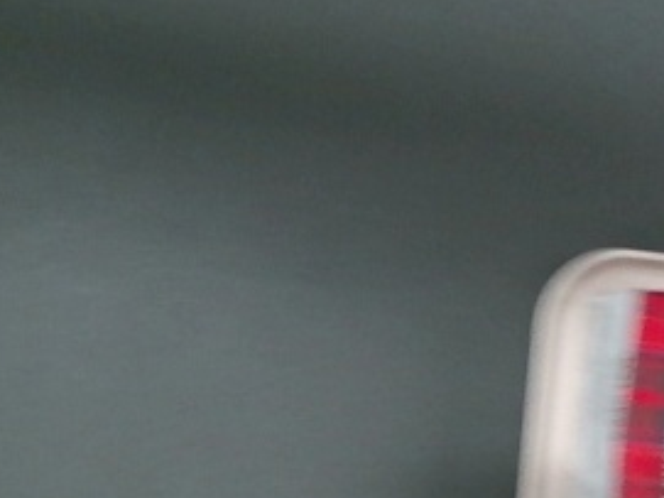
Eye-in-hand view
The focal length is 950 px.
Q1. How far away does the surface at 113,33 sit from the point where this was shot in millimeters? Answer in JSON.
A1. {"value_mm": 421}

Q2. How far away does the surface at 479,344 sit from the point where this was shot in millimeters? Answer in JSON.
A2. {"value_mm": 397}

Q3. How far away does the surface at 581,494 sit from the point where this was shot in millimeters? Answer in JSON.
A3. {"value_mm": 386}

Q4. How far away does the surface at 449,163 sit from the point where this was shot in millimeters? Answer in JSON.
A4. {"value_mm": 406}

